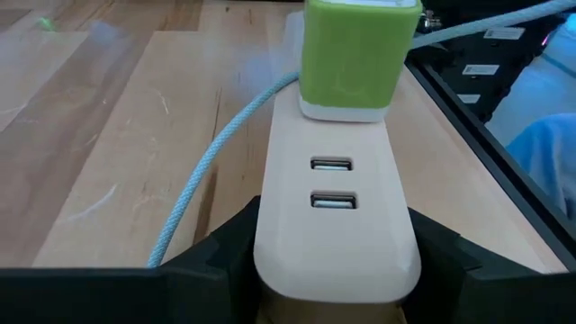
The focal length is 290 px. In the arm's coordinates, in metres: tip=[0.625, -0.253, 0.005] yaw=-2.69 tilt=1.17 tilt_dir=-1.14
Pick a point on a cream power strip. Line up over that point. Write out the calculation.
Cream power strip: at (335, 211)
Spot straight below the gripper: (317, 216)
Gap right in the picture ~ 0.002 m
Gap up in the picture ~ -0.017 m
Picture right, in the arm's axes = (cos(yaw), sin(yaw)) = (cos(-2.69), sin(-2.69)) = (-0.900, -0.436)
Picture up, in the arm's axes = (-sin(yaw), cos(yaw)) = (0.436, -0.900)
Move = gap right * picture right + gap up * picture up = 0.002 * (-0.900, -0.436) + (-0.017) * (0.436, -0.900) = (-0.009, 0.014) m
Goal = tip + move = (0.625, -0.253) + (-0.009, 0.014) = (0.616, -0.239) m
Length of the move = sqrt((-0.009)**2 + 0.014**2) = 0.017 m
Lined up already (within 0.02 m)? 0.017 < 0.02, so yes
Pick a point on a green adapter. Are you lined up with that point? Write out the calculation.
Green adapter: at (357, 55)
Spot straight below the gripper: (317, 216)
Gap right in the picture ~ 0.009 m
Gap up in the picture ~ 0.025 m
Picture right, in the arm's axes = (cos(yaw), sin(yaw)) = (cos(-2.69), sin(-2.69)) = (-0.900, -0.436)
Picture up, in the arm's axes = (-sin(yaw), cos(yaw)) = (0.436, -0.900)
Move = gap right * picture right + gap up * picture up = 0.009 * (-0.900, -0.436) + 0.025 * (0.436, -0.900) = (0.003, -0.026) m
Goal = tip + move = (0.625, -0.253) + (0.003, -0.026) = (0.628, -0.279) m
Length of the move = sqrt(0.003**2 + (-0.026)**2) = 0.026 m
Lined up (within 0.02 m)? 0.026 >= 0.02, so no
